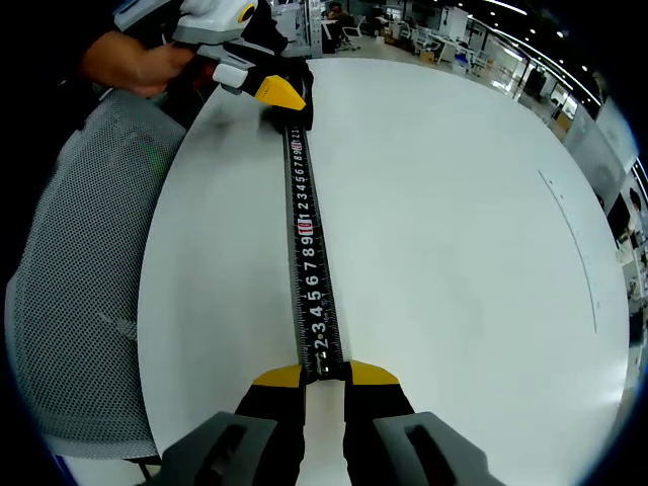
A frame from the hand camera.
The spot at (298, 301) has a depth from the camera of 123 millimeters.
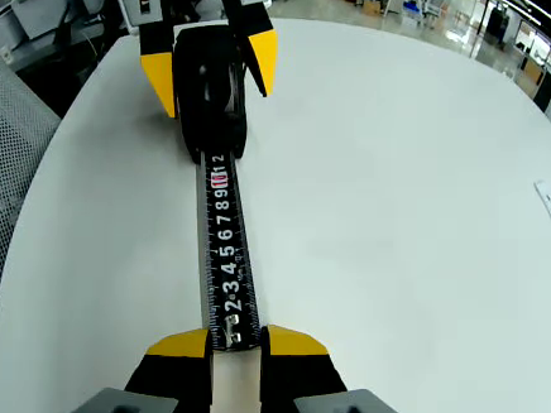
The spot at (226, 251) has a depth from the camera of 139 millimeters.
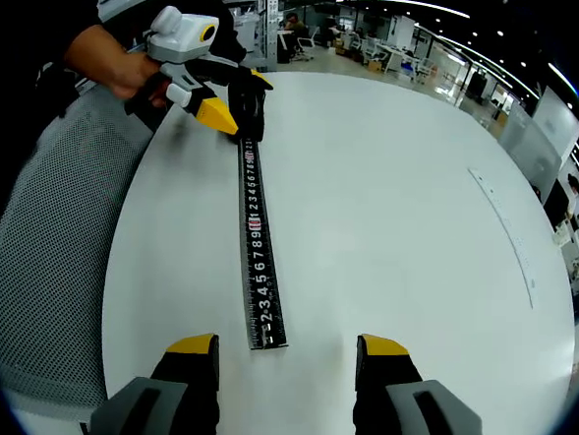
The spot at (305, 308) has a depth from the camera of 149 millimeters.
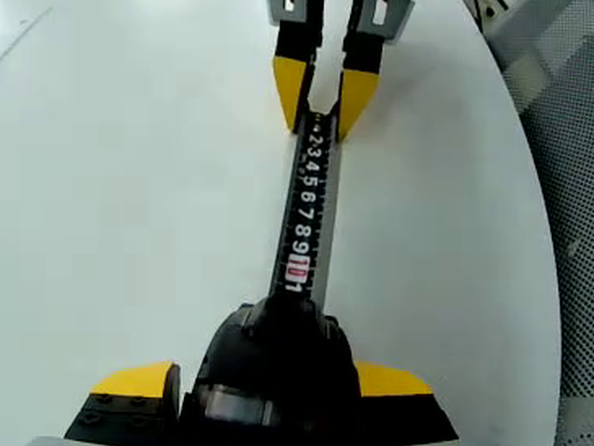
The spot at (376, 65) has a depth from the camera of 183 millimeters.
